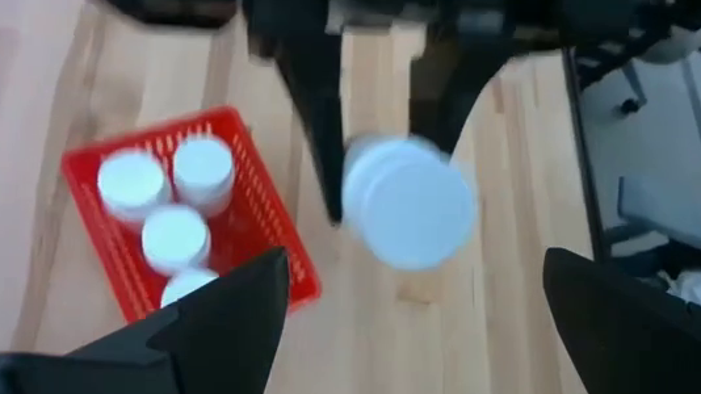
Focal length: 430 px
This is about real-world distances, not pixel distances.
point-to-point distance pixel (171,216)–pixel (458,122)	18 cm.
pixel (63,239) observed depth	31 cm.
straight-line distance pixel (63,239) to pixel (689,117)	245 cm.
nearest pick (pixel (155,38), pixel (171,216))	Pixel (171,216).
